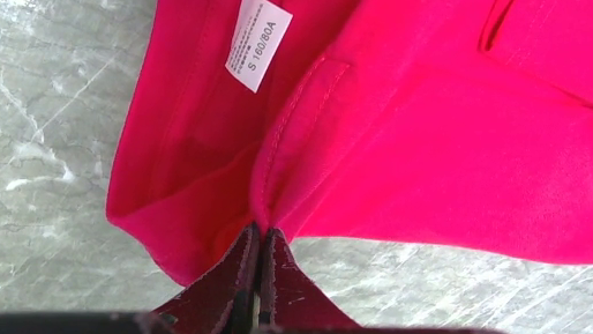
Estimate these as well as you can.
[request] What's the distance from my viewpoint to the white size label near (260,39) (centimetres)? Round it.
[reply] 15 cm
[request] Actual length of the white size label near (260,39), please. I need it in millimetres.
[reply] 29 mm
